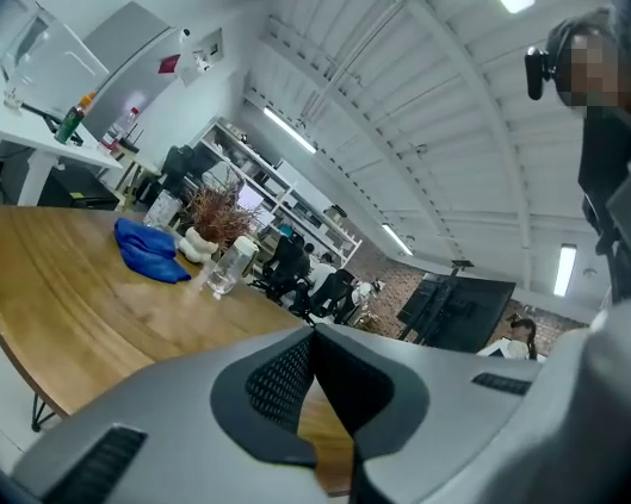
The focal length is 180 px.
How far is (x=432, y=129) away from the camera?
5.336 feet

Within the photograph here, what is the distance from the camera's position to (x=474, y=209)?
2190 mm

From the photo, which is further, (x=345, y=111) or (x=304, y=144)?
(x=304, y=144)

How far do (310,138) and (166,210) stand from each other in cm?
368.9

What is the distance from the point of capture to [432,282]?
6.077ft

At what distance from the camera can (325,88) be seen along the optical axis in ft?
5.784

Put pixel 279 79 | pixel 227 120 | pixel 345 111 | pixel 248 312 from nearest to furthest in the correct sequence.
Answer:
1. pixel 248 312
2. pixel 345 111
3. pixel 279 79
4. pixel 227 120

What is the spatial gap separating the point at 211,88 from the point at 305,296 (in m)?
3.486

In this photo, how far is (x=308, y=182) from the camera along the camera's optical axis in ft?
13.166

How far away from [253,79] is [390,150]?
288.0cm

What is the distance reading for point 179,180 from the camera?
1.936m

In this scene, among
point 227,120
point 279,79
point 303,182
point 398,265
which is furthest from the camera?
point 398,265

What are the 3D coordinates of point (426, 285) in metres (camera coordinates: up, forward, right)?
(-0.407, 1.946, 1.309)

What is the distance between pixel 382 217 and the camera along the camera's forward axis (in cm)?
433.9

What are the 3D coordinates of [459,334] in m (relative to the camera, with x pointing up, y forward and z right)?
(-0.700, 1.215, 1.196)

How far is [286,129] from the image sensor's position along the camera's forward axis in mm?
2681

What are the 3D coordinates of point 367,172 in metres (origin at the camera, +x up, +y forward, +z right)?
(1.544, 3.238, 1.027)

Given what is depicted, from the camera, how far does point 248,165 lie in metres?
3.314

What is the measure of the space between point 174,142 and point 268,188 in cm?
199.4

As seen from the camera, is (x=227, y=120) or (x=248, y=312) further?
(x=227, y=120)

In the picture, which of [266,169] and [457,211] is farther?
[266,169]

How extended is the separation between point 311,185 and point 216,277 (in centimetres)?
395.0

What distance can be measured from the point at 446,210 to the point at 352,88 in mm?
2410
